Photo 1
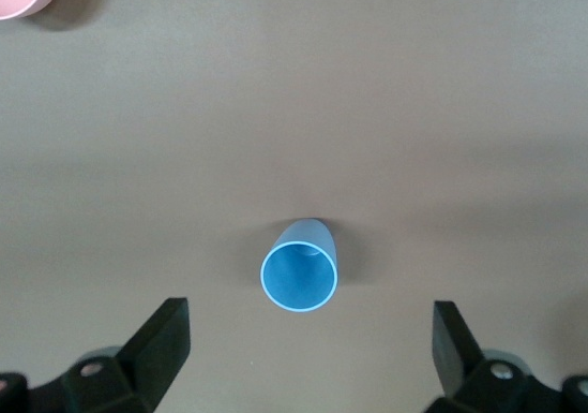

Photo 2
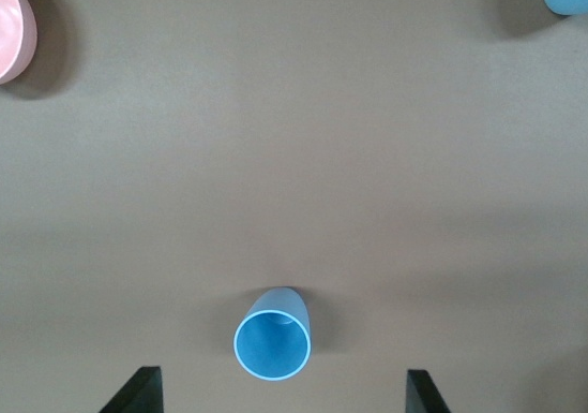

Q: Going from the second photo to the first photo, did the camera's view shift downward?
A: yes
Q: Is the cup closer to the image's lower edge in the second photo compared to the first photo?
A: yes
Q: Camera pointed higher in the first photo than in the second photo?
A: no
